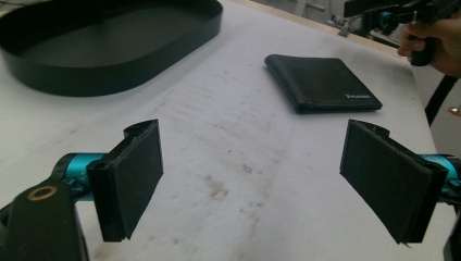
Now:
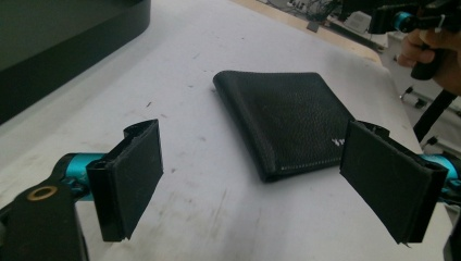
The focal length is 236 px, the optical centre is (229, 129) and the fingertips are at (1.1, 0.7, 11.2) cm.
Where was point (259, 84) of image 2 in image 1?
[294, 61]
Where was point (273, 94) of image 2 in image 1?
[304, 67]
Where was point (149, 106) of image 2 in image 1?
[226, 73]
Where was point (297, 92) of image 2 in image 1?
[324, 69]
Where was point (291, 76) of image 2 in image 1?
[318, 58]
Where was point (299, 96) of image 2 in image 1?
[325, 71]
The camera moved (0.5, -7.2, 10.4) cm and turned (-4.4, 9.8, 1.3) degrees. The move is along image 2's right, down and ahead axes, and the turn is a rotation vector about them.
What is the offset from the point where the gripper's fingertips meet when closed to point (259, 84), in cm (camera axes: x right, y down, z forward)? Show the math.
Match in image 1: (294, 61)
Lens distortion: small
Corrected for the turn = (294, 61) rotated by (4.4, -9.8, -1.3) degrees = (251, 42)
Parallax in y = 42 - 84 = -42 px
Pixels from centre = 42 - 129 = -87 px
Depth = (focal length * move down - pixels from centre * move ahead) / parallax = (236 * (-7.2) - (-87) * 10.4) / (-42) = (-1699.2 - (-904.8)) / (-42) = -794.4 / (-42) = 18.9 cm
Right of the camera = (x - centre x) * depth / focal length = (259 - 229) * 18.9 / 236 = 2.4 cm
Down from the camera = (y - centre y) * depth / focal length = (84 - 129) * 18.9 / 236 = -3.6 cm
Offset = (right, down, depth) - fingertips = (2.4, -3.6, 18.9) - (1.1, 0.7, 11.2) = (1.3, -4.3, 7.7) cm
Is that point where the fingertips would close? no
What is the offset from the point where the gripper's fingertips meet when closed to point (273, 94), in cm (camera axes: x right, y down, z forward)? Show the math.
Match in image 1: (304, 67)
Lens distortion: small
Corrected for the turn = (304, 67) rotated by (4.4, -9.8, -1.3) degrees = (261, 49)
Parallax in y = 49 - 94 = -45 px
Pixels from centre = 49 - 129 = -80 px
Depth = (focal length * move down - pixels from centre * move ahead) / parallax = (236 * (-7.2) - (-80) * 10.4) / (-45) = (-1699.2 - (-832)) / (-45) = -867.2 / (-45) = 19.3 cm
Right of the camera = (x - centre x) * depth / focal length = (273 - 229) * 19.3 / 236 = 3.6 cm
Down from the camera = (y - centre y) * depth / focal length = (94 - 129) * 19.3 / 236 = -2.9 cm
Offset = (right, down, depth) - fingertips = (3.6, -2.9, 19.3) - (1.1, 0.7, 11.2) = (2.5, -3.6, 8.1) cm
Is that point where the fingertips would close? no
